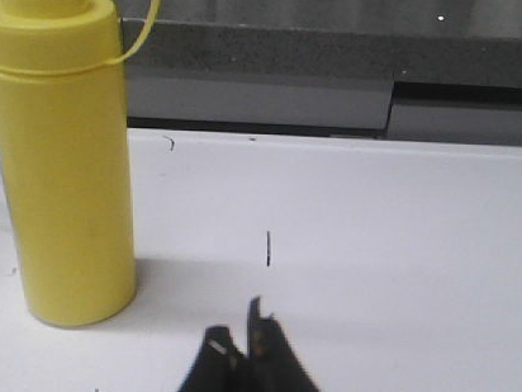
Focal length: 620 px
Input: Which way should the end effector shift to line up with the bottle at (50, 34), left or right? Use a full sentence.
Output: From the hand's current position, the bottle is to the left.
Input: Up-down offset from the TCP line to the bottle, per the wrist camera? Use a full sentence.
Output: For the arm to point straight at the bottle, its up/down shift in the gripper's own frame is 45mm up.
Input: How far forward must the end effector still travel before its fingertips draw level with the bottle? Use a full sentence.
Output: Depth-wise, along the approach, the bottle lies in front of the fingers by 165mm.
